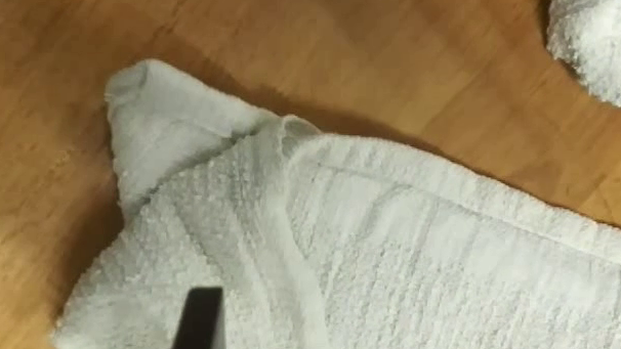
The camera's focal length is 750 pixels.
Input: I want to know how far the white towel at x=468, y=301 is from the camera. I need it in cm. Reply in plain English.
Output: From the viewpoint of this photo, the white towel at x=468, y=301 is 28.7 centimeters away.
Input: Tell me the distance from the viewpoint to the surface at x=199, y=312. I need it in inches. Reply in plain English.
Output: The surface at x=199, y=312 is at a depth of 5.6 inches.
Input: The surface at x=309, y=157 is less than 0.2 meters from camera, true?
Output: No
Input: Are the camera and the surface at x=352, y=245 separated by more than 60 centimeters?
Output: No
